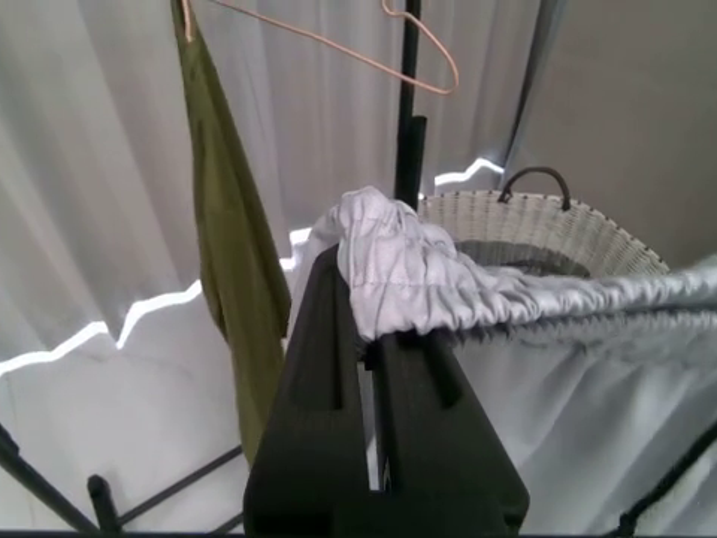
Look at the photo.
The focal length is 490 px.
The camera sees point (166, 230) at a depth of 1.34 m.
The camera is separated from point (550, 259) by 1.22 m.
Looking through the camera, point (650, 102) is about 1.44 m away.
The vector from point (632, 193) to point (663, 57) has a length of 0.38 m.
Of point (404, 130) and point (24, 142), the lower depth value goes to point (404, 130).
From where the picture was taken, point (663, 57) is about 1.38 m away.
